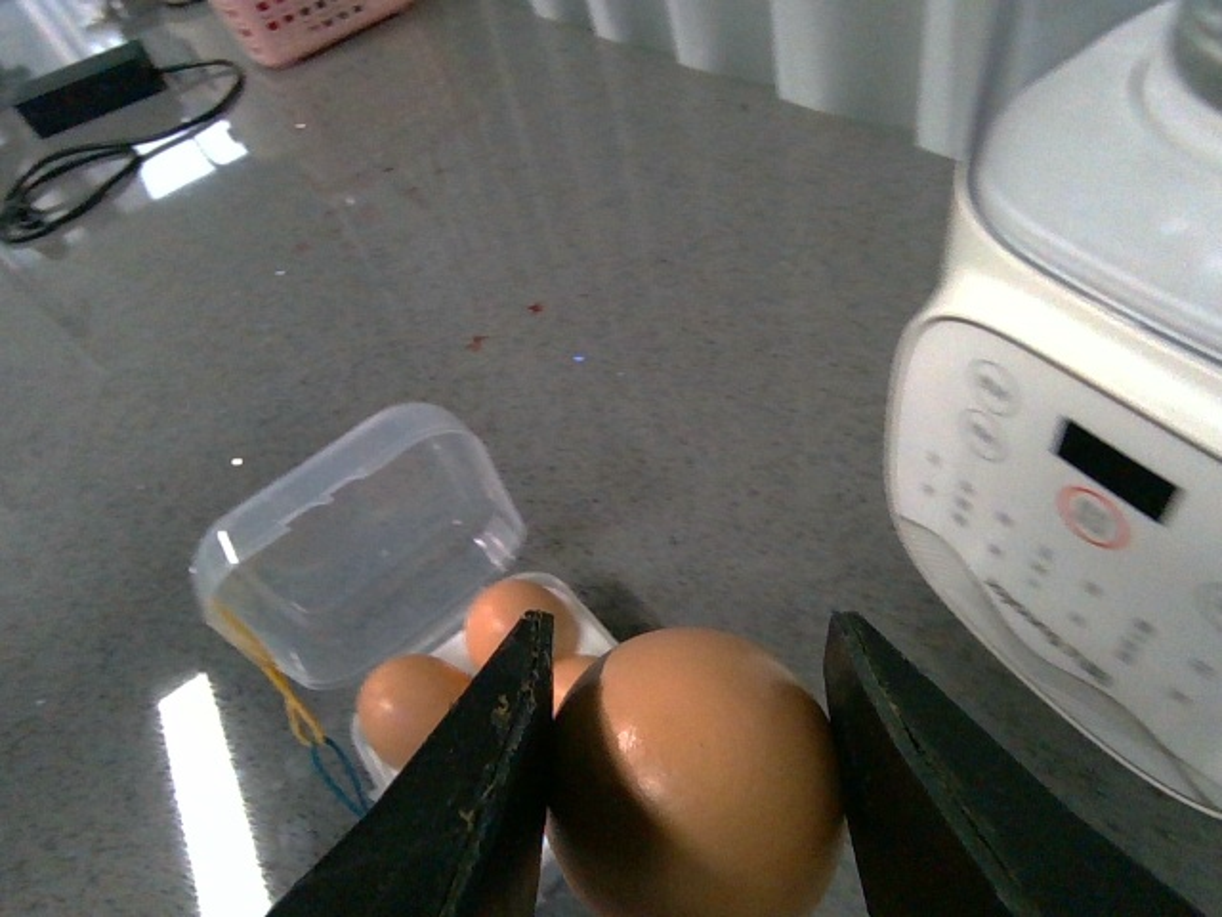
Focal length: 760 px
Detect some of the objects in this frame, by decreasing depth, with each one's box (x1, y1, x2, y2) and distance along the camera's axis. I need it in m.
1. black power adapter: [13, 40, 166, 138]; 0.940 m
2. clear plastic container: [351, 571, 617, 906]; 0.287 m
3. white kitchen appliance: [888, 0, 1222, 818]; 0.182 m

